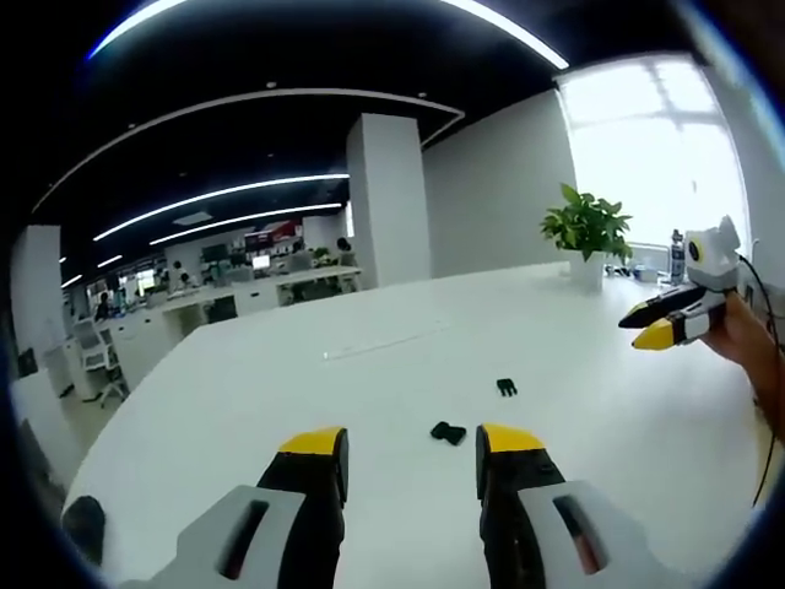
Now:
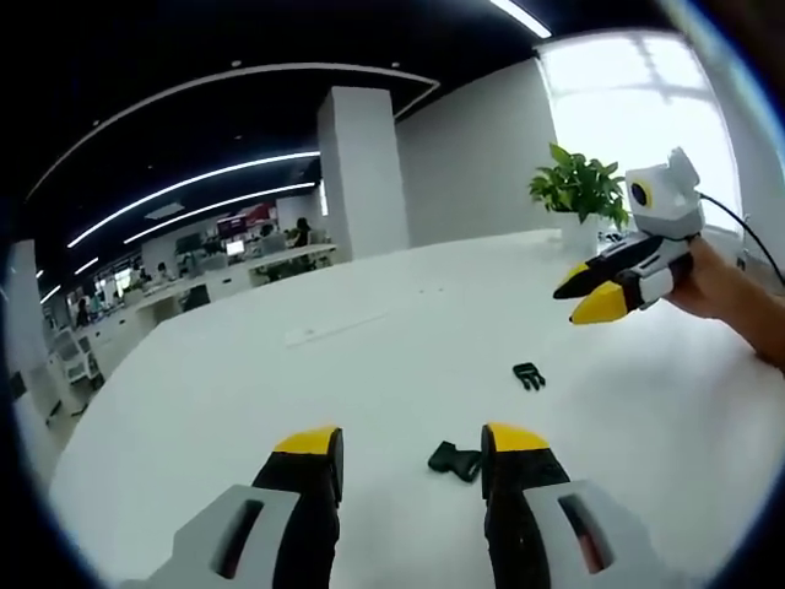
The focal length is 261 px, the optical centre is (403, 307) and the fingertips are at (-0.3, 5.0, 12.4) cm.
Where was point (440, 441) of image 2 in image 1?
[439, 421]
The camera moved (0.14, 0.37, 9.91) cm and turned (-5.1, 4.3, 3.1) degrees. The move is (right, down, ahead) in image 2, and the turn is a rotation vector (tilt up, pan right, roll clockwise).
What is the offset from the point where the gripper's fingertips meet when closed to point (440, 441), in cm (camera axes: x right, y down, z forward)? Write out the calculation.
In image 1: (439, 421)
Lens distortion: small
Corrected for the turn = (439, 421) rotated by (5.1, -4.3, -3.1) degrees = (424, 392)
Parallax in y = 392 - 441 = -49 px
Pixels from centre = 392 - 307 = 85 px
Depth = (focal length * move down - pixels from centre * move ahead) / parallax = (261 * 0.37 - 85 * 9.91) / (-49) = (96.57 - 842.35) / (-49) = -745.78 / (-49) = 15.2 cm
Right of the camera ~ 2.3 cm
Down from the camera ~ 8.6 cm
Offset = (right, down, depth) - fingertips = (2.3, 8.6, 15.2) - (-0.3, 5.0, 12.4) = (2.6, 3.6, 2.8) cm
Would the fingertips close on that exact spot? no
